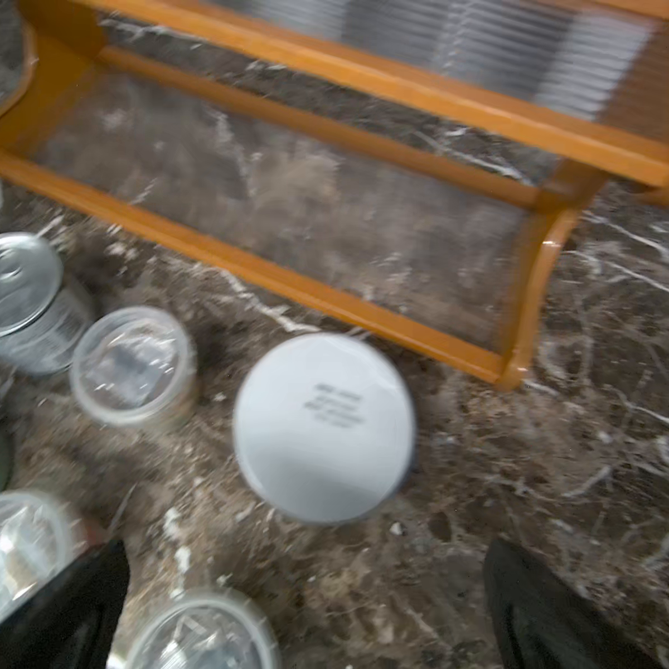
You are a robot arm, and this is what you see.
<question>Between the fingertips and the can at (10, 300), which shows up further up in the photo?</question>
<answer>The can at (10, 300).</answer>
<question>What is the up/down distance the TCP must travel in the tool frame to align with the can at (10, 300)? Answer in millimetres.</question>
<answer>4 mm up.</answer>
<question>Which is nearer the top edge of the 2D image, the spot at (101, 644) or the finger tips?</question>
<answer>The finger tips.</answer>
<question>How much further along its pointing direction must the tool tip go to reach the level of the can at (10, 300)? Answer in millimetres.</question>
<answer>Around 163 mm.</answer>
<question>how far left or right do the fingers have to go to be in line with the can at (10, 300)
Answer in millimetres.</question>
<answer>189 mm to the left.</answer>
